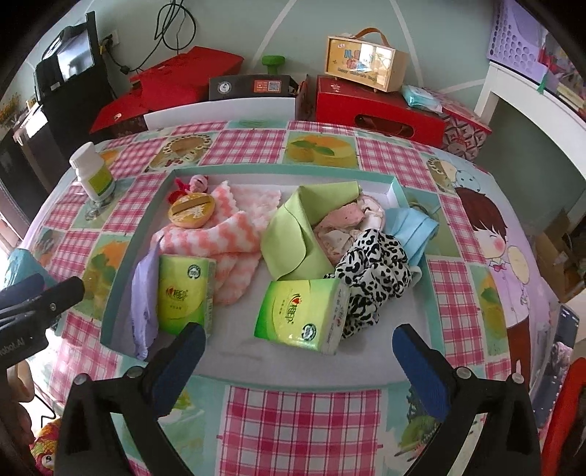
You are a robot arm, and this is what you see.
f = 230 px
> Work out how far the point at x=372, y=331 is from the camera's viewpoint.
0.179 m
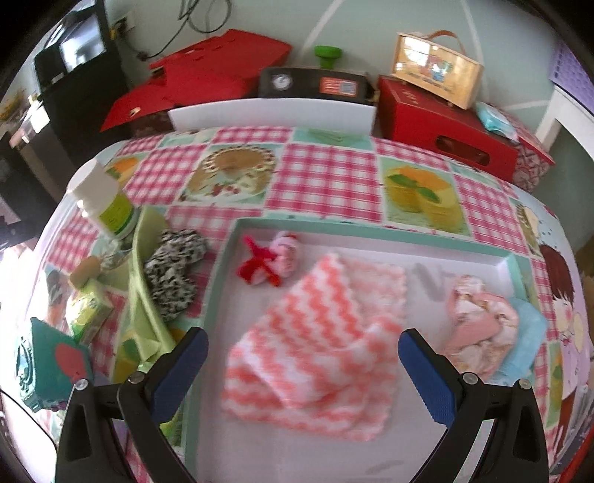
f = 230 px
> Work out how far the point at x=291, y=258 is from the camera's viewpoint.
0.175 m
